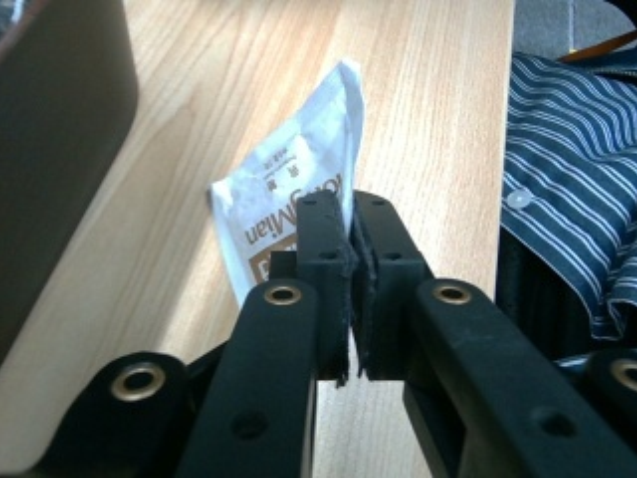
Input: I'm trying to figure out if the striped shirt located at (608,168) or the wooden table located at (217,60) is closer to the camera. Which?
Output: The wooden table.
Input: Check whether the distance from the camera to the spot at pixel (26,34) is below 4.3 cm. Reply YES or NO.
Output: NO.
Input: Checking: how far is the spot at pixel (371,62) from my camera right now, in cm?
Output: 18.0 cm.
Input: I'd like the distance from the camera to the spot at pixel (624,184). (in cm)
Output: 19.4 cm.
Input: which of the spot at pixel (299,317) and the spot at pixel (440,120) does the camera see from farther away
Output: The spot at pixel (440,120).
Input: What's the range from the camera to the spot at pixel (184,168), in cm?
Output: 14.2 cm.
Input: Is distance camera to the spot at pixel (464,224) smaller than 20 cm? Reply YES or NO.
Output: YES.
